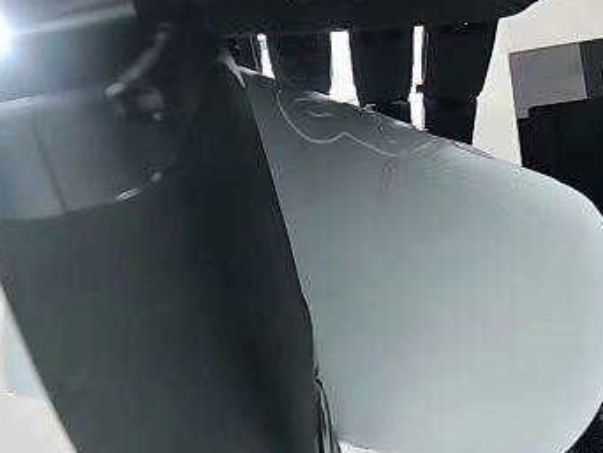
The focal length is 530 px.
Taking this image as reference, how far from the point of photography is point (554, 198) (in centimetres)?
10.0

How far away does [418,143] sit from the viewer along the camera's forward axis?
9.7 centimetres

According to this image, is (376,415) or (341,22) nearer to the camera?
(341,22)

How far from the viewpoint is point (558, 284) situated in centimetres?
9.9

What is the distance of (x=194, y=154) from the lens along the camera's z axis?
62mm

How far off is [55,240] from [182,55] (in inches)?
1.01

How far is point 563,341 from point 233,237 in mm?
67

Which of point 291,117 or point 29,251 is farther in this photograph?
point 291,117

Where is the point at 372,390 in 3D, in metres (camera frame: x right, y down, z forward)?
(0.013, 0.029, 0.099)

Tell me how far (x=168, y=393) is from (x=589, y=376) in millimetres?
76

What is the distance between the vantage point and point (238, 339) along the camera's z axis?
7.3cm

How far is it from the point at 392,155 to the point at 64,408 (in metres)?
0.065

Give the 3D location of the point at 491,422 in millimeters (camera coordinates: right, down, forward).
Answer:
(35, 36, 101)

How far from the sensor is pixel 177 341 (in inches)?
2.75

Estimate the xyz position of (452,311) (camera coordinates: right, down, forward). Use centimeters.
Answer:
(2.7, 1.5, 9.8)

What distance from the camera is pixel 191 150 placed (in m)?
0.062

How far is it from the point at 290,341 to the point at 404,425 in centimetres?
3.4

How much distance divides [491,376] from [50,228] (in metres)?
0.079

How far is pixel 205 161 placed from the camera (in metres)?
0.064

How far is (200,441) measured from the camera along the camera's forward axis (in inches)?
3.02
